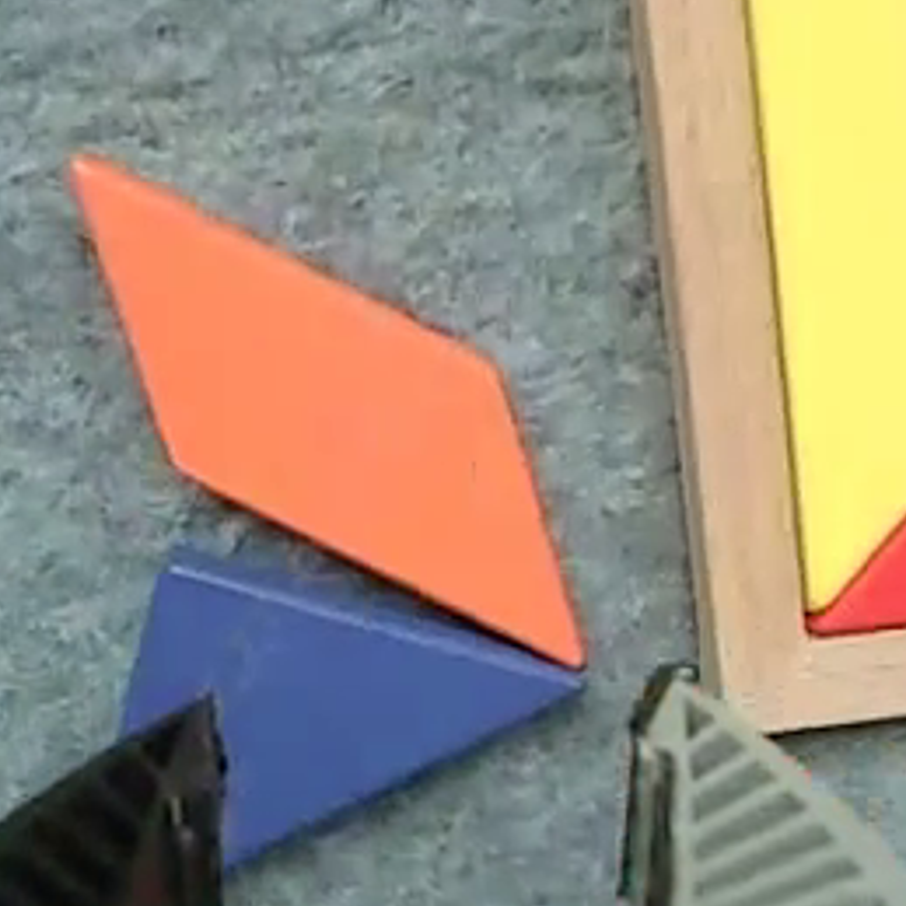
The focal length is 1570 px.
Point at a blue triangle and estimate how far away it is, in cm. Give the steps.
Location: (327, 694)
Edges: (309, 831), (379, 596)
Span in pixels = sqrt((379 - 309)^2 + (831 - 596)^2) = 245 px
True span: about 2.7 cm
Distance = focal length * true span / span in pixels = 1570 * 2.7 / 245 = 17.3 cm
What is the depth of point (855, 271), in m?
0.158
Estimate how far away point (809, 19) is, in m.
0.153
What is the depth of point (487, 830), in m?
0.183
